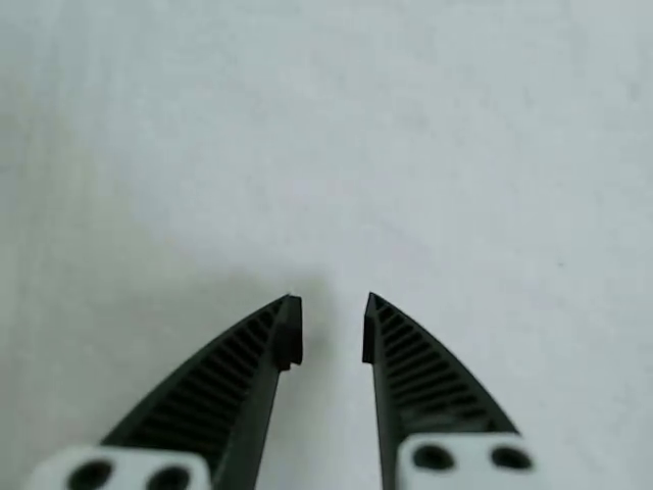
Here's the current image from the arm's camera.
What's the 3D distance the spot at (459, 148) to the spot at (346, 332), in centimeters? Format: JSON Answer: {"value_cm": 7.1}
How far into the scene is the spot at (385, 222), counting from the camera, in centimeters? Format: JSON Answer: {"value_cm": 15.0}
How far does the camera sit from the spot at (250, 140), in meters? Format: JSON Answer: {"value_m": 0.155}
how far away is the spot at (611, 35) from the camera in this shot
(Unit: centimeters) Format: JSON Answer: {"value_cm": 16.0}
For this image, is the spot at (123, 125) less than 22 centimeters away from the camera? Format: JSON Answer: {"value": true}
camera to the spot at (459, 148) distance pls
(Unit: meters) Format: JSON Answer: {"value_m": 0.154}
